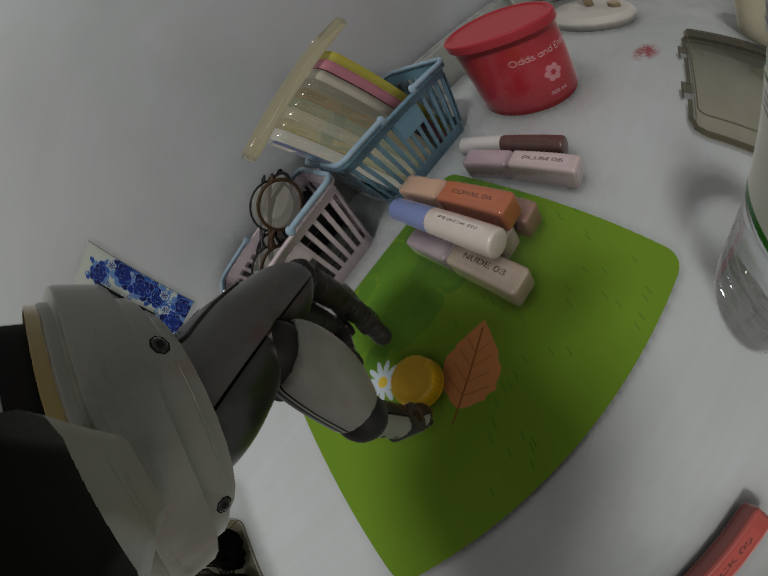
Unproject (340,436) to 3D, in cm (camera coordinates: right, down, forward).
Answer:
(-3.1, 10.7, 19.0)

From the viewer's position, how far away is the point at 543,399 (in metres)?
0.12

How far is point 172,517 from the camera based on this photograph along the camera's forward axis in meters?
0.02

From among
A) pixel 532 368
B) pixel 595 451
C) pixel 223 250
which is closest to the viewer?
pixel 595 451

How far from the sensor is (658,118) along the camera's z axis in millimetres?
125

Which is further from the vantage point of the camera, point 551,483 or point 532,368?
point 532,368

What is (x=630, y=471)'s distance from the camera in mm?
78

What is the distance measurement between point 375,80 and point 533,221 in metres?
0.18

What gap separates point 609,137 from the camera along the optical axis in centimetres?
15.3

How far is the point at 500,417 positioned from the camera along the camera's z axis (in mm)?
132

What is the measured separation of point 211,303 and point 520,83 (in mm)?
277

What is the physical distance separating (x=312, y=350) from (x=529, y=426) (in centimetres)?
11.4

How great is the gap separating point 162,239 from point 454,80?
43.3 cm

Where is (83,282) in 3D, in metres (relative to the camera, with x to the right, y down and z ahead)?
(-0.352, -0.006, 0.208)

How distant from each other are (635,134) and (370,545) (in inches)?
13.50

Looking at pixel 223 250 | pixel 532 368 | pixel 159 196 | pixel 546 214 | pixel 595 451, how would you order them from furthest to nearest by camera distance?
pixel 223 250 > pixel 159 196 > pixel 546 214 > pixel 532 368 > pixel 595 451

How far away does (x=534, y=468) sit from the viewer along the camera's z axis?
0.352ft

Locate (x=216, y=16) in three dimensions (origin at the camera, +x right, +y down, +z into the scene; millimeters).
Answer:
(-177, -288, 172)

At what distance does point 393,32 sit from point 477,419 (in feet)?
1.40

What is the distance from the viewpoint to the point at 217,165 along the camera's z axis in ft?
0.85

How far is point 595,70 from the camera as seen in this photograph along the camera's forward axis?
183 millimetres

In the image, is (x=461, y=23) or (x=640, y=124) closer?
(x=640, y=124)

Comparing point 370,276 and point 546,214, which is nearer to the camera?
point 546,214
